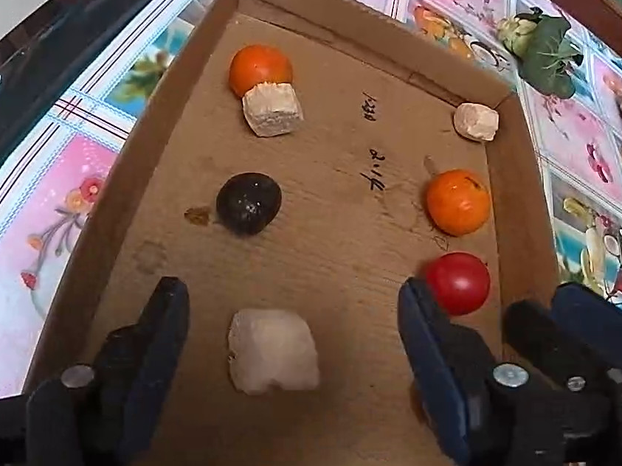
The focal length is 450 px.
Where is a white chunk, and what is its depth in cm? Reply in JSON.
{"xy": [273, 351], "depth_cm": 14.5}
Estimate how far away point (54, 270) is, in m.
0.15
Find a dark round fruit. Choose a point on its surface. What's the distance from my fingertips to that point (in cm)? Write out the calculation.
Where the fingertips would meet: pixel (293, 284), depth ~ 13.1 cm
Dark round fruit: pixel (249, 203), depth ~ 17.9 cm
Ahead = object depth - fingertip depth = 17.9 - 13.1 = 4.8 cm
Right of the fingertips ~ -1.7 cm
Down from the fingertips ~ -2.0 cm
Distance = sqrt(ahead**2 + right**2 + down**2) = sqrt(4.8**2 + (-1.7)**2 + (-2.0)**2) = 5.5 cm
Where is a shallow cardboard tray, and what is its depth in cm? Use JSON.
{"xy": [511, 143], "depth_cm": 27.5}
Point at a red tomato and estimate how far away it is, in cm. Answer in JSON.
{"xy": [460, 283], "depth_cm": 18.8}
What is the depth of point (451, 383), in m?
0.07
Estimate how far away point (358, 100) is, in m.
0.27
